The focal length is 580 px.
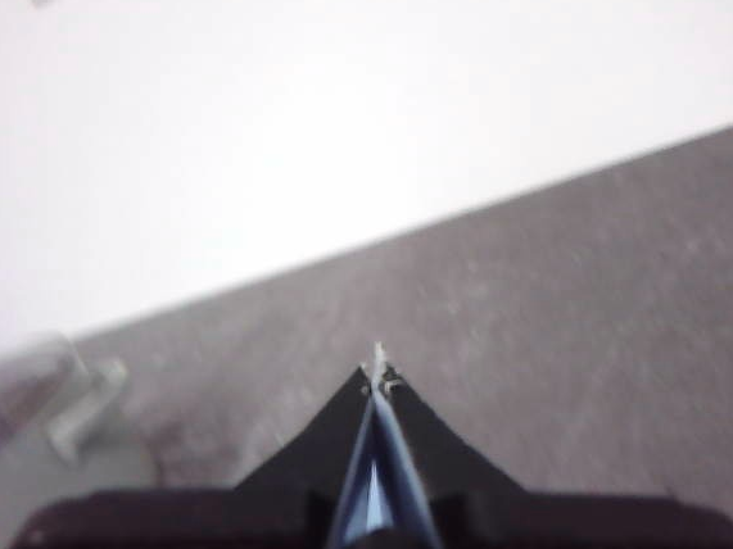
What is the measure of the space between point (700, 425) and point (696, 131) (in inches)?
20.17

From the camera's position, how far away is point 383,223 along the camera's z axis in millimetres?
839

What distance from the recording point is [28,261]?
3.213ft

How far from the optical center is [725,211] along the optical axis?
0.516 m

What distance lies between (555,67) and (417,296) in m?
0.341

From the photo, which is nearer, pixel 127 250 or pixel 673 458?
pixel 673 458

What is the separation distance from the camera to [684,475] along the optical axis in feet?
0.956

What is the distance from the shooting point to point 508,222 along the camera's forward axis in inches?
27.75

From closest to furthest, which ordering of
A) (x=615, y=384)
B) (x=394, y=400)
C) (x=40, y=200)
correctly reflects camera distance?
(x=394, y=400), (x=615, y=384), (x=40, y=200)

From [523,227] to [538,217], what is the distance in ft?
0.089

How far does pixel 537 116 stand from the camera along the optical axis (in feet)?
2.397

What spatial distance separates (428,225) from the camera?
0.820 meters

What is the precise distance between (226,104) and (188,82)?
5.9 centimetres

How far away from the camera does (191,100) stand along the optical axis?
2.664 feet

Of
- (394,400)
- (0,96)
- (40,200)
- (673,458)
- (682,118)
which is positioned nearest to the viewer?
(394,400)

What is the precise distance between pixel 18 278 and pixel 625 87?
98.2cm

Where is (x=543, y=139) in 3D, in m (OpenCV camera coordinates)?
(0.228, -0.175, 0.742)

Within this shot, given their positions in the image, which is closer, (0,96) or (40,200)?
(0,96)

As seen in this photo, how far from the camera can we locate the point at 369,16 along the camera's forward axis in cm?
72.2

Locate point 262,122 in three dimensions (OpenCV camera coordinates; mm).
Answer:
(-145, -212, 807)

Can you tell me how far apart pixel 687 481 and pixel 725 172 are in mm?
421

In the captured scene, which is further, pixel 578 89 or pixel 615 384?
pixel 578 89

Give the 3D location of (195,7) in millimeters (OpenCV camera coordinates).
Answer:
(-221, -347, 753)
